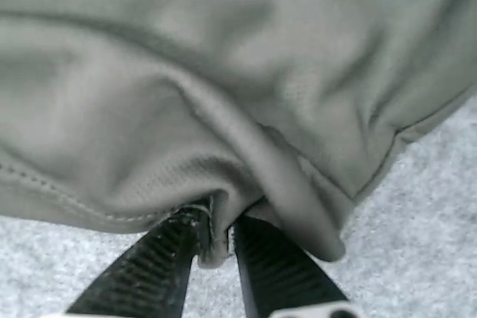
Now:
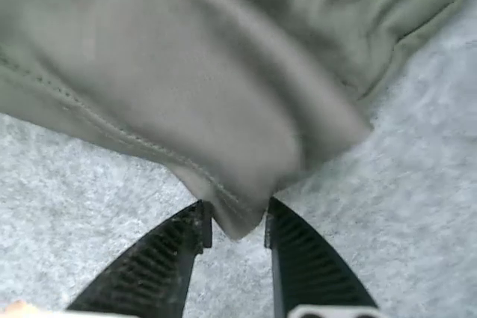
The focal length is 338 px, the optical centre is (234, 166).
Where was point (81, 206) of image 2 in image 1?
[50, 280]
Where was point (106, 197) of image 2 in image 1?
[77, 270]
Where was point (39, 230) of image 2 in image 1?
[6, 303]
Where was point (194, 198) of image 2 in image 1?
hidden
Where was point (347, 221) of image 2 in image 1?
hidden
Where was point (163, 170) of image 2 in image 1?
hidden
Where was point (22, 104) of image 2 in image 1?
out of view
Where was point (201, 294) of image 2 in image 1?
out of view
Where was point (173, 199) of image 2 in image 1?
hidden
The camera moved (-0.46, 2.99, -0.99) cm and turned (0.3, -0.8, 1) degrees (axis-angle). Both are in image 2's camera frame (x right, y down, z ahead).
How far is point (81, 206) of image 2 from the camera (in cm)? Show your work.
Match in image 1: (50, 280)
Lens distortion: small
With the camera's turn undone = (50, 280) rotated by (-0.3, 0.8, -1) degrees = (58, 284)
Shift in y = 284 - 206 = 78 px
Pixels from centre = 284 - 166 = 118 px
Depth = (focal length × move down - pixels from centre × move ahead) / shift = (338 × 2.99 - 118 × (-0.99)) / 78 = (1010.62 - (-116.82)) / 78 = 1127.44 / 78 = 14.5 cm
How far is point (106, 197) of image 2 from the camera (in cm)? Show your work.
Match in image 1: (77, 270)
Lens distortion: small
With the camera's turn undone = (77, 270) rotated by (-0.3, 0.8, -1) degrees = (84, 274)
Shift in y = 274 - 197 = 77 px
Pixels from centre = 274 - 166 = 108 px
Depth = (focal length × move down - pixels from centre × move ahead) / shift = (338 × 2.99 - 108 × (-0.99)) / 77 = (1010.62 - (-106.92)) / 77 = 1117.54 / 77 = 14.5 cm
